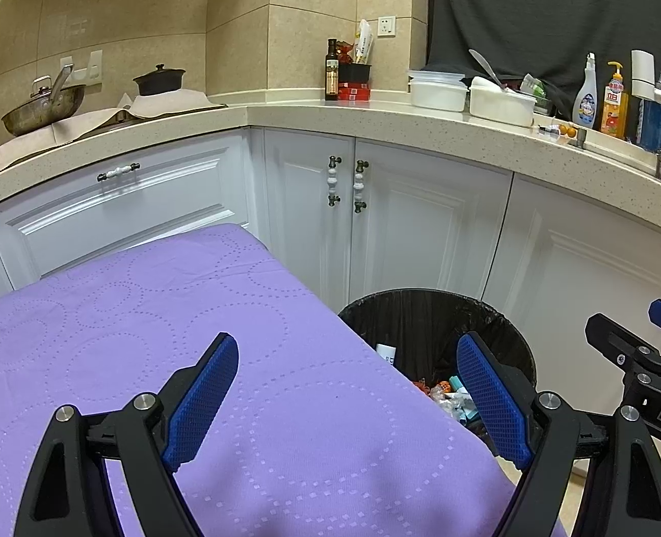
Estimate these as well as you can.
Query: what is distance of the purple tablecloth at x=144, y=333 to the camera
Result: 27.9 cm.
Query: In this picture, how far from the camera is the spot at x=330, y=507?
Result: The spot at x=330, y=507 sits about 15.5 cm away.
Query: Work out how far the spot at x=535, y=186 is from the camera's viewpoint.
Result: It's roughly 41.4 cm from the lens.
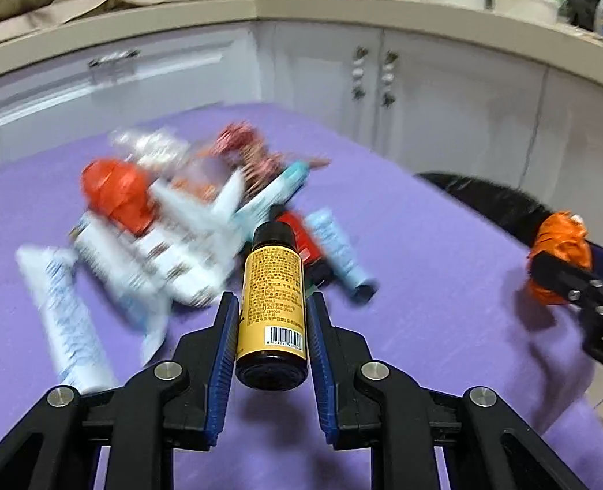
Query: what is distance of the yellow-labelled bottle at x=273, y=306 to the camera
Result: 11.5 cm.
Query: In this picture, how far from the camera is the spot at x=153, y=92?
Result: The spot at x=153, y=92 sits about 73.8 cm away.
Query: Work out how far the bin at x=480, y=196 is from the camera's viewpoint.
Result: It's roughly 48.7 cm from the lens.
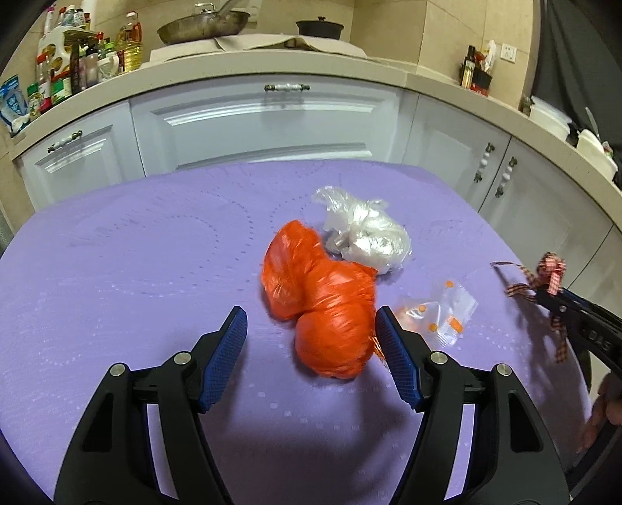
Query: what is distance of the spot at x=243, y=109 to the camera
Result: 50.7 cm.
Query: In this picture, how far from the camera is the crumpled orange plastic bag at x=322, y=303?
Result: The crumpled orange plastic bag at x=322, y=303 sits about 11.8 cm away.
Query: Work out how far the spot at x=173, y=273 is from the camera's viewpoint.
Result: It's roughly 16.5 cm from the lens.
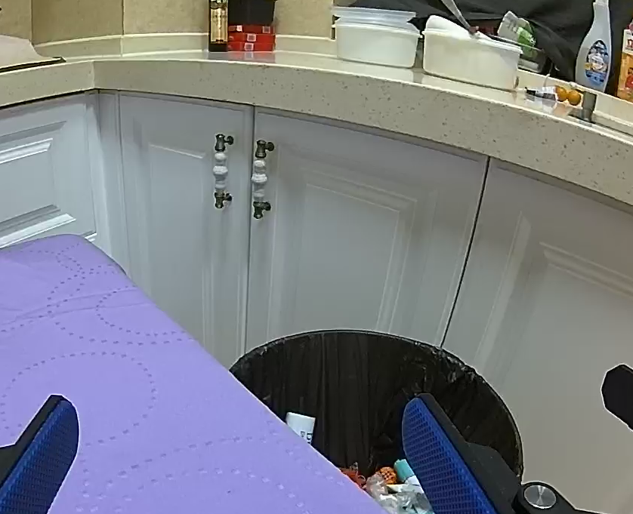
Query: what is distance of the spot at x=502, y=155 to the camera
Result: 46.0 cm.
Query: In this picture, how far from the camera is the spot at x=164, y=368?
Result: The spot at x=164, y=368 sits about 29.7 cm away.
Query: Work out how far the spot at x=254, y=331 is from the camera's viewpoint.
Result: It's roughly 81.5 cm from the lens.
